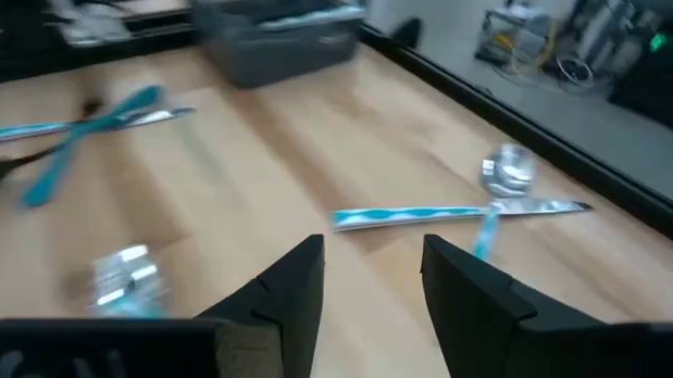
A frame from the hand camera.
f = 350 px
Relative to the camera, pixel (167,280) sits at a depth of 22.9 cm.
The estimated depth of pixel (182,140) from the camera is 32.8 cm.
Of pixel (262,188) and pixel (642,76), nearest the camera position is pixel (262,188).
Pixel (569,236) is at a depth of 27.8 cm.
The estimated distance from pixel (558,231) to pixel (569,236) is 0.9 cm.
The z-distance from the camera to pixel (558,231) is 28.1 cm.
